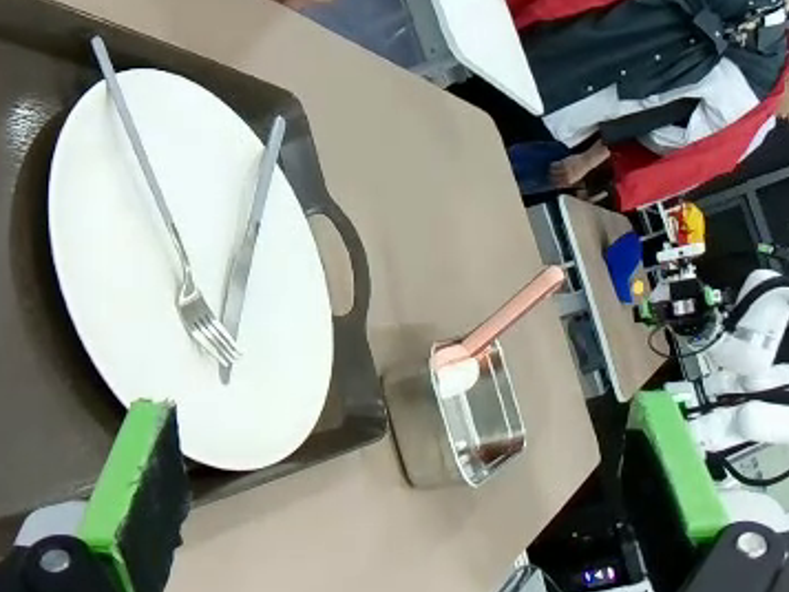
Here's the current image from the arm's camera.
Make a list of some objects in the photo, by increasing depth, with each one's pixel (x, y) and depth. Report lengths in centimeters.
1. white plate: [116, 263]; 42.5 cm
2. silver fork: [202, 325]; 46.9 cm
3. silver knife: [239, 270]; 51.9 cm
4. brush with wooden handle: [456, 370]; 69.0 cm

